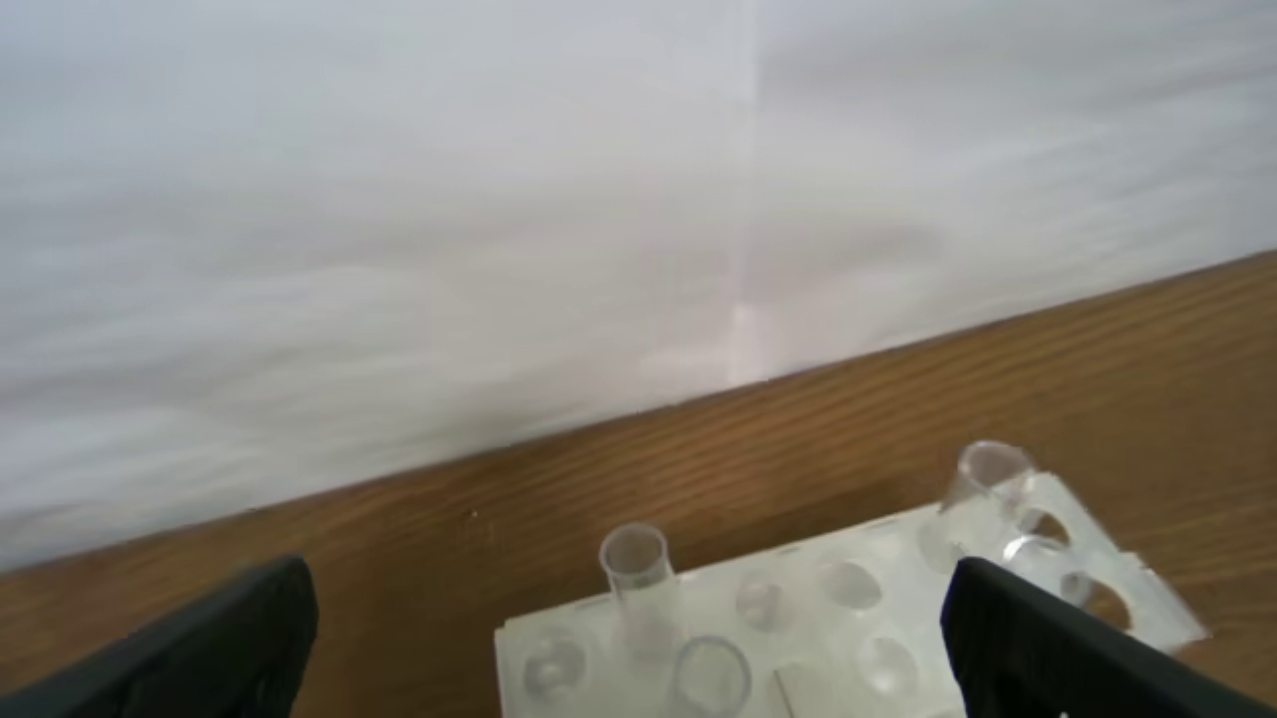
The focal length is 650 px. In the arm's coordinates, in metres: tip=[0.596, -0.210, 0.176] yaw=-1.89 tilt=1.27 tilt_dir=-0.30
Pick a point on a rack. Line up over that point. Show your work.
Rack: pixel (839, 619)
Where the gripper would land: below the image
Offset right in the image ≈ 0.049 m
Offset up in the image ≈ 0.038 m
Image right, in the arm's axes = (cos(yaw), sin(yaw)) = (cos(-1.89), sin(-1.89)) = (-0.314, -0.949)
Image up, in the arm's axes = (-sin(yaw), cos(yaw)) = (0.949, -0.314)
Move = offset right × image right + offset up × image up = 0.049 × (-0.314, -0.949) + 0.038 × (0.949, -0.314) = (0.021, -0.058) m
Target = tip + move = (0.596, -0.210) + (0.021, -0.058) = (0.617, -0.268) m
Distance to move = √(0.021² + (-0.058)²) = 0.062 m
Lined up already (within 0.02 m)? 0.062 ≥ 0.02, so no
